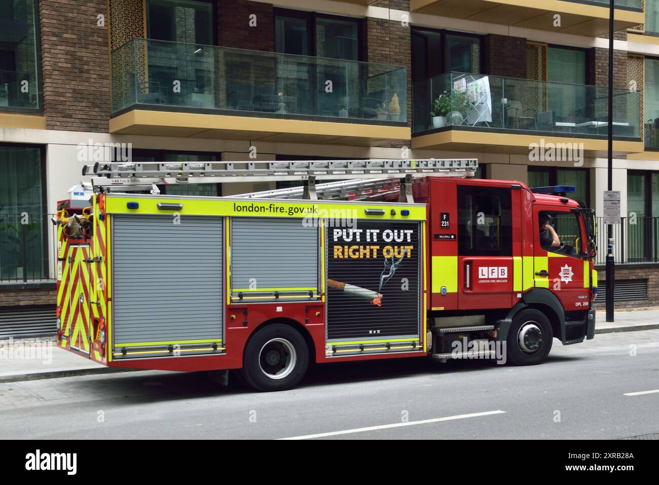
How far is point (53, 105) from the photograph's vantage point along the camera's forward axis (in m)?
15.3

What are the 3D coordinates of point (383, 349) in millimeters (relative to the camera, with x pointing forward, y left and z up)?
(10812, -761, -1496)

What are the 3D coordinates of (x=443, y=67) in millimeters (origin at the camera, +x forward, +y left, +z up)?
(20516, -3013, 4624)

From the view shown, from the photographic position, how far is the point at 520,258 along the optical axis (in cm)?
1200

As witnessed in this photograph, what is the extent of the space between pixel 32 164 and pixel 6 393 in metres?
6.35

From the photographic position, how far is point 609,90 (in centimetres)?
1875

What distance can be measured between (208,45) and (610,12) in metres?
10.3

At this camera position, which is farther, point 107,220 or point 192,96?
point 192,96

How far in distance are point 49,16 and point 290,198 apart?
7327 mm

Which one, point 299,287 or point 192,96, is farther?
point 192,96

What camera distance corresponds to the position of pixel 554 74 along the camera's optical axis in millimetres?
22344

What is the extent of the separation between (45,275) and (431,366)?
25.3 feet

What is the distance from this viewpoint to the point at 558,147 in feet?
67.7

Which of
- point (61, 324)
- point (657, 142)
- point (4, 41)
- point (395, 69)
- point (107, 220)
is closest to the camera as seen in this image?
point (107, 220)

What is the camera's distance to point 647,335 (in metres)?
17.2

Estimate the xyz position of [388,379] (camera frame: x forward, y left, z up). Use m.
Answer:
(11.27, -0.86, -1.99)

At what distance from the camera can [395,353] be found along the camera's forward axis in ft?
35.8

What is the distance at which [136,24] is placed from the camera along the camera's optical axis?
16453mm

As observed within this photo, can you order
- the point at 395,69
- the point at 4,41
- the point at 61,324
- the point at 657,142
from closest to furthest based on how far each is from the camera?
1. the point at 61,324
2. the point at 4,41
3. the point at 395,69
4. the point at 657,142

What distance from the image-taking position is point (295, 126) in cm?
1656

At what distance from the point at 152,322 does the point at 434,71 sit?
13.5 m

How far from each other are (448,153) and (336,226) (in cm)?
996

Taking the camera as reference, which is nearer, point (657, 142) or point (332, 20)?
point (332, 20)
